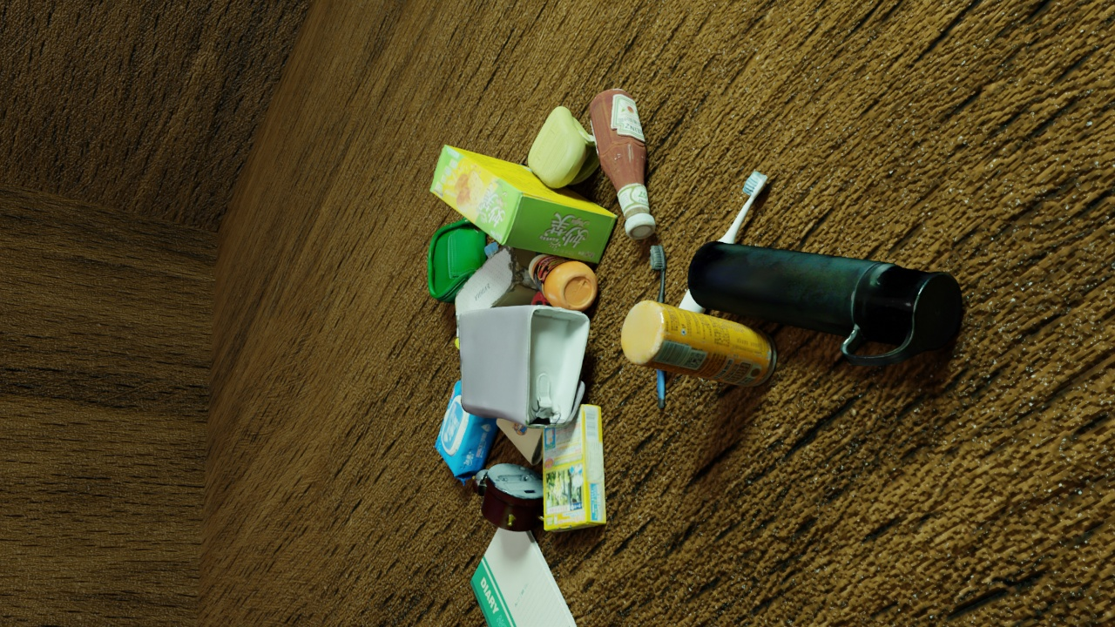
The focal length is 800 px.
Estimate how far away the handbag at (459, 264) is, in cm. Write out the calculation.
Edge pixels: (453, 222), (453, 302)
True size ≈ 12.8 cm
Size in the image = 302 - 222 = 80 px
Distance from the camera = focal length · true size / size in the image = 800 · 12.8 / 80 = 128.0 cm
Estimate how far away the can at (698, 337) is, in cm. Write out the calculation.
Edge pixels: (621, 328), (774, 364)
True size ≈ 14.3 cm
Size in the image = √((774 - 621)² + (364 - 328)²) = 157 px
Distance from the camera = focal length · true size / size in the image = 800 · 14.3 / 157 = 72.9 cm
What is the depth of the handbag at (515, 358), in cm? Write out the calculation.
Edge pixels: (457, 333), (588, 333)
True size ≈ 16.5 cm
Size in the image = 588 - 457 = 131 px
Distance from the camera = focal length · true size / size in the image = 800 · 16.5 / 131 = 100.8 cm
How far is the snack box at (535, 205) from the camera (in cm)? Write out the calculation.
Edge pixels: (435, 166), (603, 254)
True size ≈ 24.5 cm
Size in the image = √((603 - 435)² + (254 - 166)²) = 190 px
Distance from the camera = focal length · true size / size in the image = 800 · 24.5 / 190 = 103.2 cm
